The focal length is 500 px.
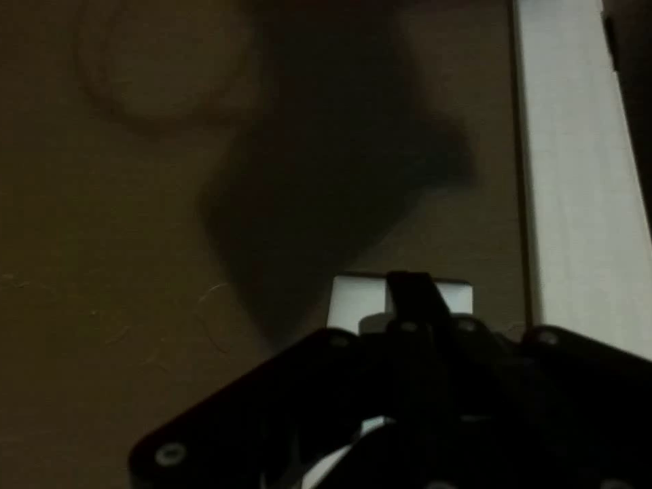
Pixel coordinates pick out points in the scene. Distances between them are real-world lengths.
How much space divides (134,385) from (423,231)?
17.5 cm

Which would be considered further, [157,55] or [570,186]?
[157,55]

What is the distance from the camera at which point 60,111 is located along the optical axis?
0.337m

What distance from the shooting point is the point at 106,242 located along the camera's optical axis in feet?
0.977

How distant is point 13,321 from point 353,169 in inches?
8.55

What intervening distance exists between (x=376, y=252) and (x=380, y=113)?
8.9 cm

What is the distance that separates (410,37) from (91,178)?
8.72 inches

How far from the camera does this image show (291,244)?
0.917ft

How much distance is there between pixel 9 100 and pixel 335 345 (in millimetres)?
344

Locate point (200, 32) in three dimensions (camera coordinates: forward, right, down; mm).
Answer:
(342, -87, -146)

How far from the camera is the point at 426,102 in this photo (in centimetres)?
29.9

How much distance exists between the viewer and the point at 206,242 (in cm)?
28.8

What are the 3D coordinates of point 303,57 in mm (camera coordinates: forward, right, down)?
(323, -15, -121)

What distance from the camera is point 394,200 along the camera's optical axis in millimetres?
280

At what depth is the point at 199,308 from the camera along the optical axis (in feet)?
0.899

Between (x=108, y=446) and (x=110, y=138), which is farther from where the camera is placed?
(x=110, y=138)

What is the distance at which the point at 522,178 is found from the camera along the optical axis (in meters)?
0.277

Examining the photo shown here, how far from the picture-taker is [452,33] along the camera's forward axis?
0.314 metres

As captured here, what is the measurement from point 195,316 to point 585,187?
219mm

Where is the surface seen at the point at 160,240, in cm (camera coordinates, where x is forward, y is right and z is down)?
(29.3, -9.8, -0.2)
